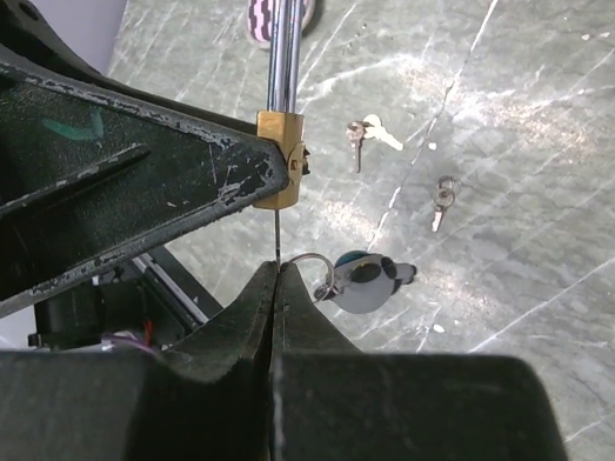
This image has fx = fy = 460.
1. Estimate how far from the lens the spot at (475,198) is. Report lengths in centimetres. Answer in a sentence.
I'd say 34.7 cm.
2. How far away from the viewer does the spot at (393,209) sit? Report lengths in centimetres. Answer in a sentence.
It's roughly 38.7 cm from the lens.
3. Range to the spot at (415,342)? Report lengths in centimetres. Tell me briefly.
Around 37.7 cm.
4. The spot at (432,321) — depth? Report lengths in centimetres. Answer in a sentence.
The spot at (432,321) sits about 36.8 cm away.
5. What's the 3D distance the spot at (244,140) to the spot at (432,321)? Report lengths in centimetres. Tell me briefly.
Close to 29.3 cm.
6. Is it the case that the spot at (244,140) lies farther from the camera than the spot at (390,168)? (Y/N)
N
